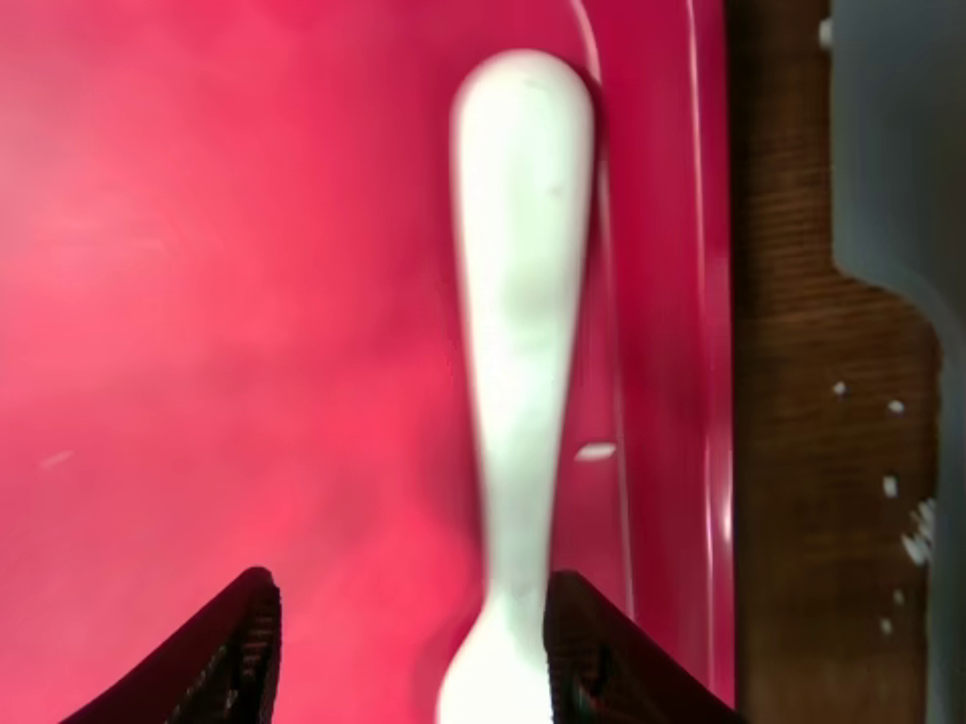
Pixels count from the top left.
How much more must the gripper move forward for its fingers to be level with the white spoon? It's 4 cm.
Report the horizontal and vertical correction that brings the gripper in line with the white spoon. 2 cm right and 6 cm up in the gripper's own frame.
